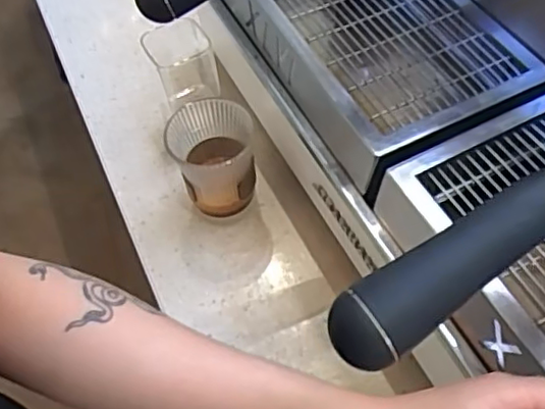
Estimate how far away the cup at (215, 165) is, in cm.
62.2
